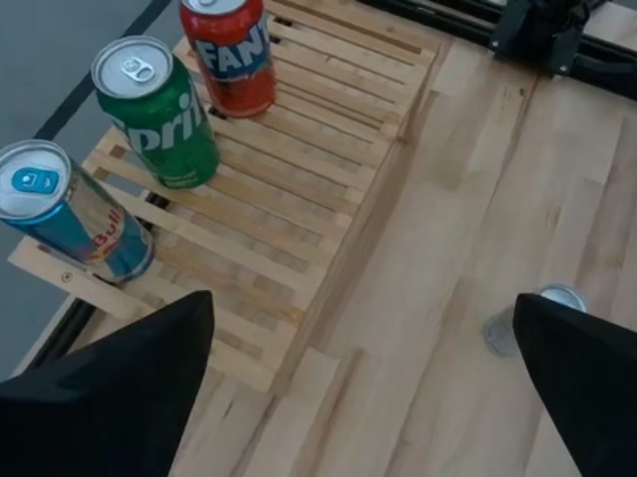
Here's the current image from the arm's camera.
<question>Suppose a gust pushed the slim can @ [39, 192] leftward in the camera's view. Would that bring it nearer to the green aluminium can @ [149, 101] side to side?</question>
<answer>No.</answer>
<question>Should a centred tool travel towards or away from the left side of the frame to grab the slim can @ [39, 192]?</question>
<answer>Towards.</answer>
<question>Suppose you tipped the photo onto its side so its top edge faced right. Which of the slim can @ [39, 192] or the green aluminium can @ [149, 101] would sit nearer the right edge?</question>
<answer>The green aluminium can.</answer>
